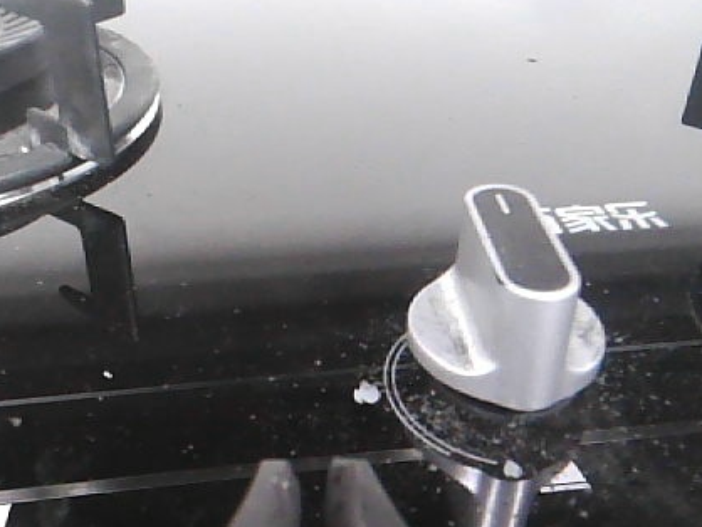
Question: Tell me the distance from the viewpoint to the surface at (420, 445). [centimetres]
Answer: Somewhere near 17.4 cm.

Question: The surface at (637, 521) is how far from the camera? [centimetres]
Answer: The surface at (637, 521) sits about 16.1 cm away.

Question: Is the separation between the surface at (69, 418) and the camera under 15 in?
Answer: Yes.

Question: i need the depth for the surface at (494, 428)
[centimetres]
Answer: It's roughly 18.0 cm from the lens.

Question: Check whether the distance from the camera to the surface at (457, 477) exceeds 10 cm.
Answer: Yes.

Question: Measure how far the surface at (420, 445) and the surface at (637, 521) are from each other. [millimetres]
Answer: The distance is about 44 mm.

